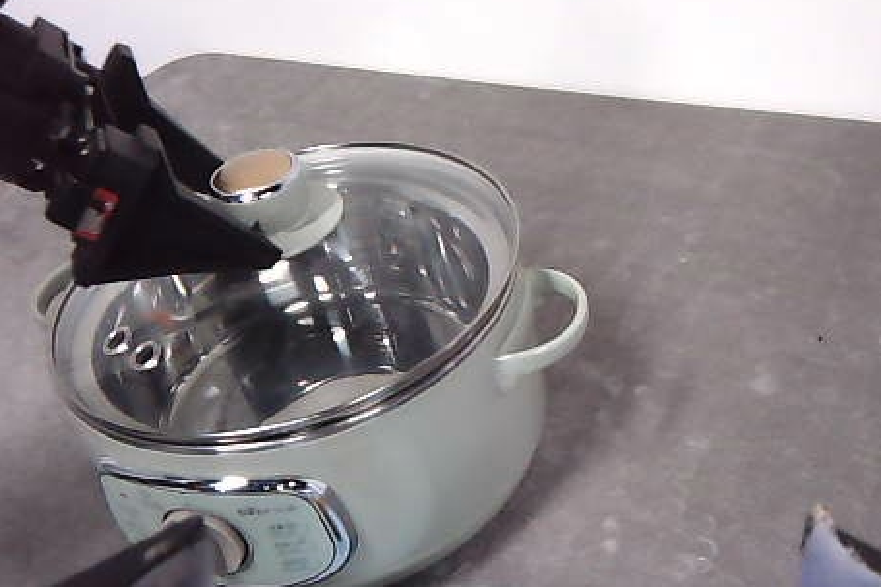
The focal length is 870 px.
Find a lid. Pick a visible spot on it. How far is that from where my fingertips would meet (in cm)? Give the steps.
Where the fingertips would meet: at (506, 539), depth ~ 13.4 cm
Lid: at (395, 237), depth ~ 50.5 cm
Ahead = object depth - fingertip depth = 50.5 - 13.4 = 37.1 cm
Right of the fingertips ~ -6.4 cm
Down from the fingertips ~ -10.3 cm
Distance = sqrt(ahead**2 + right**2 + down**2) = sqrt(37.1**2 + (-6.4)**2 + (-10.3)**2) = 39.0 cm
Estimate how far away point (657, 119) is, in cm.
78.9
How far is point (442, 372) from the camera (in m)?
0.384
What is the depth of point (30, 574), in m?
0.495
